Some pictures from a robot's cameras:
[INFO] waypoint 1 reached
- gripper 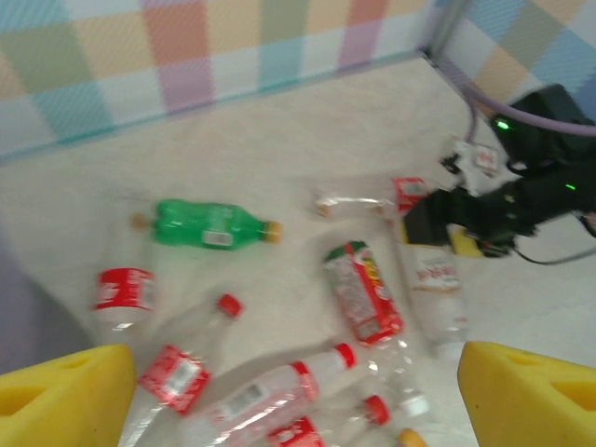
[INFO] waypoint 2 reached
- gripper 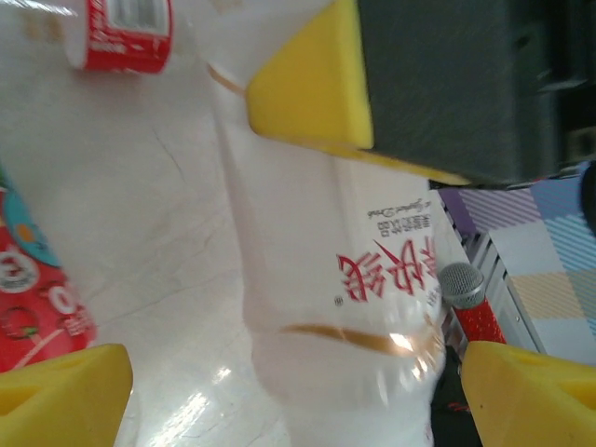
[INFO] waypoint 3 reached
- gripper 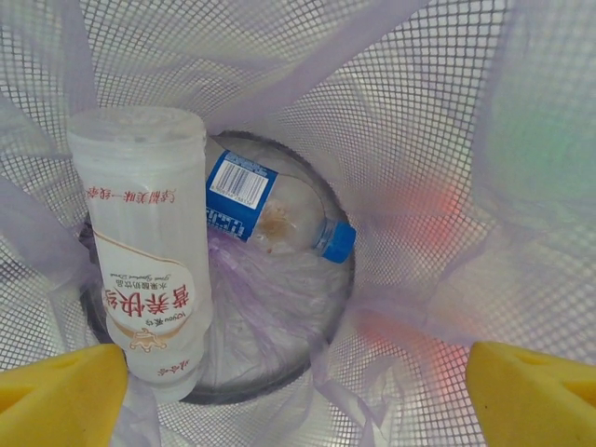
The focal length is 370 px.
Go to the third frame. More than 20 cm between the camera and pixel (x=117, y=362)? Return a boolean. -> false
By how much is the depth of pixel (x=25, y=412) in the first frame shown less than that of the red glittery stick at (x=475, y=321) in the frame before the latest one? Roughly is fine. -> 36 cm
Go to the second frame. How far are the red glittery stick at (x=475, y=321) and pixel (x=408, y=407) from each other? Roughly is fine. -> 37 cm
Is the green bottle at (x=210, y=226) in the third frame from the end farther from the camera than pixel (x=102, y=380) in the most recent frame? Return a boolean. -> true
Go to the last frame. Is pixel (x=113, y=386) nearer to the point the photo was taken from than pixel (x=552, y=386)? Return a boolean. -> false
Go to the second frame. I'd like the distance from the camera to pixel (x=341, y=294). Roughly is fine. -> 10 cm
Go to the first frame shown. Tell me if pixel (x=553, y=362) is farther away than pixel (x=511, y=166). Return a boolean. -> false
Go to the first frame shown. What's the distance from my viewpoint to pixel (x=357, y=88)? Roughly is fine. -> 70 cm
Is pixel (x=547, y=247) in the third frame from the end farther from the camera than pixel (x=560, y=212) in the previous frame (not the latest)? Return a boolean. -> true
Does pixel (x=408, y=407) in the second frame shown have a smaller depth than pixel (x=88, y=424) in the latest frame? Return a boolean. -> false
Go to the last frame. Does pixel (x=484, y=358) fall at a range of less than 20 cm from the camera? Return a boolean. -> true
